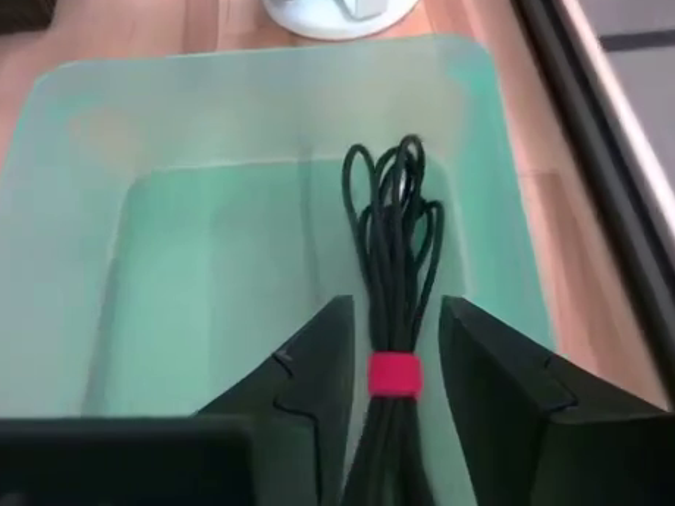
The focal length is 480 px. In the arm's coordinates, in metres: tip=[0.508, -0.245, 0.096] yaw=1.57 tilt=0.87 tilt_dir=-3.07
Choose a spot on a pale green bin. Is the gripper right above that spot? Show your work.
Pale green bin: at (245, 228)
Where the gripper would land: (404, 368)
Offset right in the picture ≈ -0.073 m
Offset up in the picture ≈ 0.079 m
Picture right, in the arm's axes = (cos(yaw), sin(yaw)) = (cos(1.57), sin(1.57)) = (0.001, 1.000)
Picture up, in the arm's axes = (-sin(yaw), cos(yaw)) = (-1.000, 0.001)
Move = offset right · picture right + offset up · picture up = -0.073 · (0.001, 1.000) + 0.079 · (-1.000, 0.001) = (-0.079, -0.073) m
New position = tip + move = (0.508, -0.245) + (-0.079, -0.073) = (0.429, -0.318) m
Length of the move = √((-0.079)² + (-0.073)²) = 0.108 m
Lined up (within 0.02 m)? 0.108 ≥ 0.02, so no
